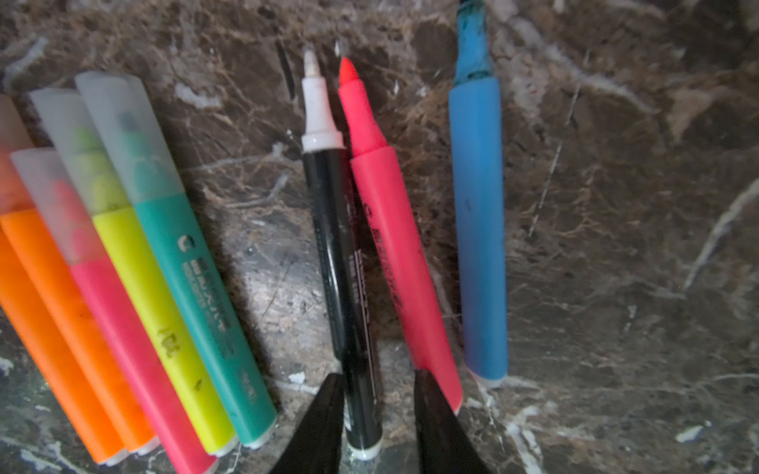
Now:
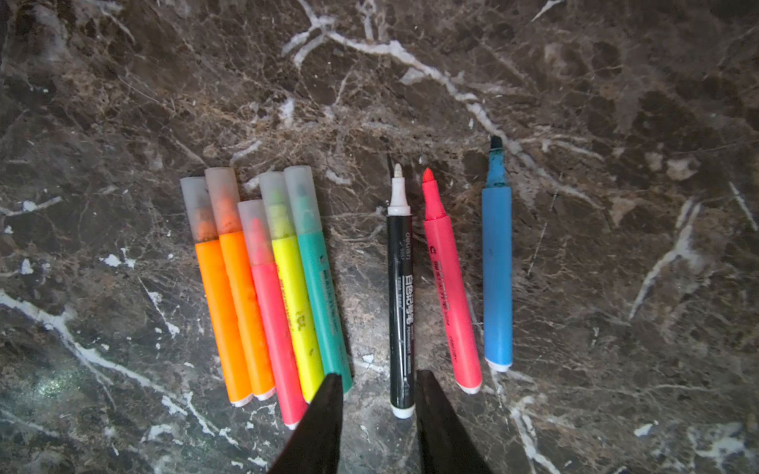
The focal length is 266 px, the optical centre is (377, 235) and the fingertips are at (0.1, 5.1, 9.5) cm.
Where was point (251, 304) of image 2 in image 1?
[88, 324]
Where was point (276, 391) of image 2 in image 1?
[161, 441]
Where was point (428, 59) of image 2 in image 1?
out of view
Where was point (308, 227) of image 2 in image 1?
[148, 188]
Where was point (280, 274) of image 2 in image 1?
[120, 272]
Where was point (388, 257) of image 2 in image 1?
[312, 226]
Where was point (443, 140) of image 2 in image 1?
[375, 5]
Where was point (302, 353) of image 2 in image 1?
[183, 388]
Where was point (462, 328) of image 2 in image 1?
[426, 330]
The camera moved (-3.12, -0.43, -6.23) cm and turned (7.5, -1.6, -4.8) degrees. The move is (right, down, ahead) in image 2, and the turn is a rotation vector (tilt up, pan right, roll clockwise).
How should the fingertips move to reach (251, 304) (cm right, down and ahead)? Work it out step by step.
Same point in image 1: (88, 324)
Lens distortion: small
Corrected for the turn = (88, 324) rotated by (-7.5, 1.6, 4.8) degrees = (83, 336)
Disparity in x = 83 - 251 = -168 px
Pixels from centre = 83 - 377 = -294 px
Depth = (focal length * move right - pixels from centre * move ahead) / disparity = (266 * (-3.12) - (-294) * (-6.23)) / (-168) = (-829.92 - 1831.62) / (-168) = -2661.54 / (-168) = 15.8 cm
Right of the camera ~ -7.5 cm
Down from the camera ~ 3.8 cm
Offset = (right, down, depth) - fingertips = (-7.5, 3.8, 15.8) - (0.1, 5.1, 9.5) = (-7.6, -1.3, 6.3) cm
Would the fingertips close on that exact spot? no
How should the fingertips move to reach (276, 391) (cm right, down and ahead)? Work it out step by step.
Same point in image 1: (161, 441)
Lens distortion: small
Corrected for the turn = (161, 441) rotated by (-7.5, 1.6, 4.8) degrees = (130, 476)
Disparity in x = 130 - 276 = -146 px
Pixels from centre = 130 - 377 = -247 px
Depth = (focal length * move right - pixels from centre * move ahead) / disparity = (266 * (-3.12) - (-247) * (-6.23)) / (-146) = (-829.92 - 1538.81) / (-146) = -2368.73 / (-146) = 16.2 cm
Right of the camera ~ -6.2 cm
Down from the camera ~ 8.9 cm
Offset = (right, down, depth) - fingertips = (-6.2, 8.9, 16.2) - (0.1, 5.1, 9.5) = (-6.3, 3.8, 6.7) cm
Would the fingertips close on that exact spot? no
